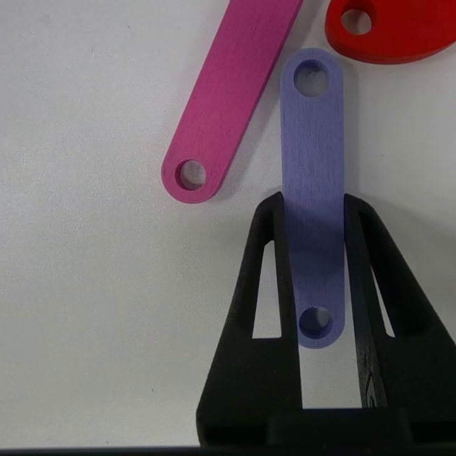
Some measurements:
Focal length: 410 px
What is the longest measurement of the short purple strip at <312, 145>? Answer in centimetres. A rough figure will do. Leave out the unit.
Answer: 9
Could you estimate how far the pink strip at <226, 102> is from the camera? Answer in centimetres. A rough figure will do. Leave out the unit.
Answer: 12
Any idea how far the short purple strip at <312, 145> is from the pink strip at <226, 102>? Answer in centimetres. A rough figure will do. Leave out the unit.
Answer: 3
